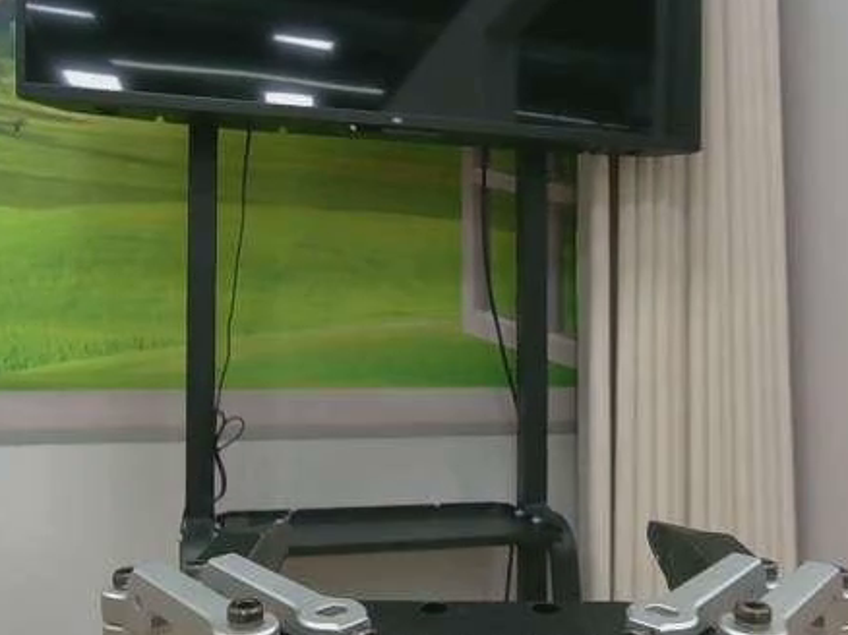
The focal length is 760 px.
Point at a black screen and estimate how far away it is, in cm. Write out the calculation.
Position in the image: (349, 6)
Edges: (16, 22), (699, 22)
Span in the image = 699 - 16 = 683 px
True span ≈ 94.7 cm
Distance = focal length × true span / span in the image = 760 × 94.7 / 683 = 105.4 cm
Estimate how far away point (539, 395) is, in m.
1.207
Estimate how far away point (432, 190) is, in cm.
129.2
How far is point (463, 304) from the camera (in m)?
1.302
